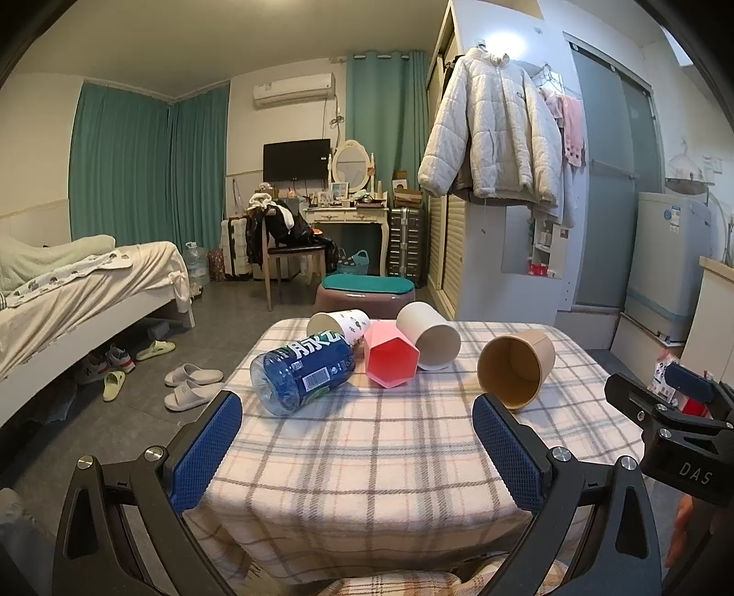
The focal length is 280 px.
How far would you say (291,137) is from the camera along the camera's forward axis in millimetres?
2524

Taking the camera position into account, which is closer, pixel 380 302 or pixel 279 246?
pixel 380 302

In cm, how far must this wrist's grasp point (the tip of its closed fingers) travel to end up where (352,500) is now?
13.2

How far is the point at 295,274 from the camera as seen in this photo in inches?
110.83

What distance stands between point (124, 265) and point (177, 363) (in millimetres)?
592

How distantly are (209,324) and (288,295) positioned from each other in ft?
2.44

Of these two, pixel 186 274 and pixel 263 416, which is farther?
pixel 186 274

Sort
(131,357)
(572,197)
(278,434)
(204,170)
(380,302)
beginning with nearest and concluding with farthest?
(278,434), (380,302), (572,197), (131,357), (204,170)

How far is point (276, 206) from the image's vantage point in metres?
1.75

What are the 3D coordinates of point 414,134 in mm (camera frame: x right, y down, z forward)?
(580, -1789, 2361)

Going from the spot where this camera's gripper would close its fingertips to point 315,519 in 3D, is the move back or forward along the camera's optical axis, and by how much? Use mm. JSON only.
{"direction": "forward", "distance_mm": 47}

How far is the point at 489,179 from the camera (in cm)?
92.0

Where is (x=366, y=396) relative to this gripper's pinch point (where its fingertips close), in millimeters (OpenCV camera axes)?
(12, 63, 196)

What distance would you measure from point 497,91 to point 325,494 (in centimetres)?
143.0

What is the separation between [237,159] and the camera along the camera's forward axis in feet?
8.79

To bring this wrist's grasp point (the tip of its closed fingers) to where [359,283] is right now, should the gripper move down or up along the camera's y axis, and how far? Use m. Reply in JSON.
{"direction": "up", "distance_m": 0.138}

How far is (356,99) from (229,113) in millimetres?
1537

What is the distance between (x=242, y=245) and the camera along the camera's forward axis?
259.8cm

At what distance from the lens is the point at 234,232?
2563 millimetres

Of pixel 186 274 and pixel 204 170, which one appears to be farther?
pixel 204 170

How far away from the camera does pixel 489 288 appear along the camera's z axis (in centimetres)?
128.4

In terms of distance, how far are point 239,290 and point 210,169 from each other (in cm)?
170.8

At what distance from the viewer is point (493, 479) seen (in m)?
0.20

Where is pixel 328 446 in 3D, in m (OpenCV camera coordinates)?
(-0.028, 0.128, 0.251)

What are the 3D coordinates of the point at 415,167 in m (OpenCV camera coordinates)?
(0.581, -1.452, 2.488)

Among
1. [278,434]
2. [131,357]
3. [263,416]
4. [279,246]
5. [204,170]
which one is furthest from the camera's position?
[204,170]

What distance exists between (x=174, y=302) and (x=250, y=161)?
1.96 meters
